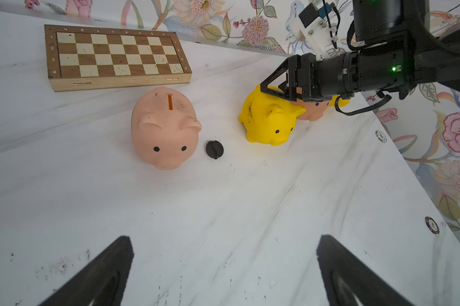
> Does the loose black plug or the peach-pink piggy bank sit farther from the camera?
the loose black plug
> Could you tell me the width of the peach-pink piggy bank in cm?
9.8 cm
